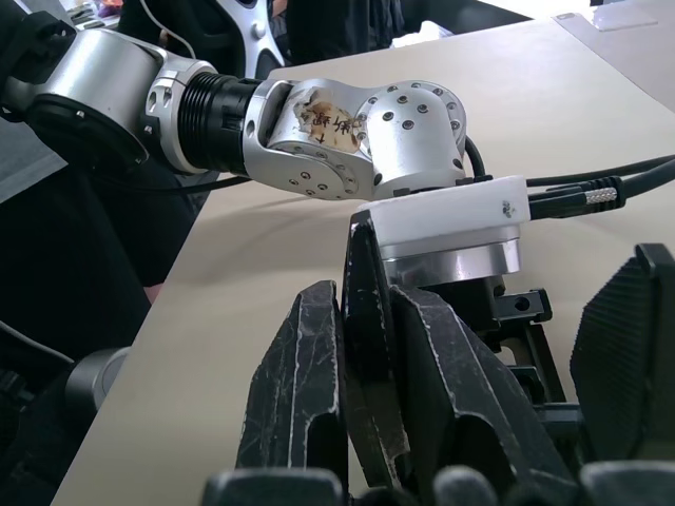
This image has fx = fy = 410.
how far away is pixel <532, 60> from the camera in this shot
Reply in plain English.
The estimated depth of pixel <532, 60> from the camera is 16.5 in.
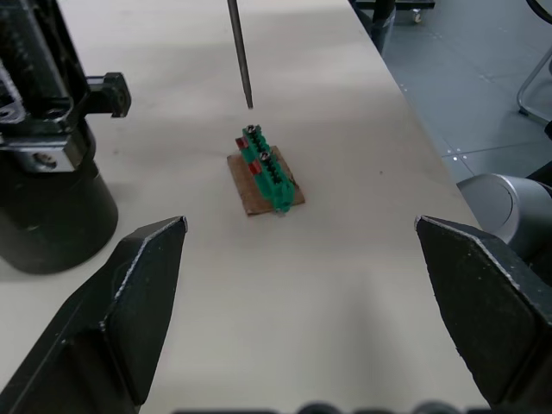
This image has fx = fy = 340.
how far away is pixel <142, 248> from the camera in this shot
Reply in plain English.
The estimated depth of pixel <142, 248> from the camera is 2.8 in.
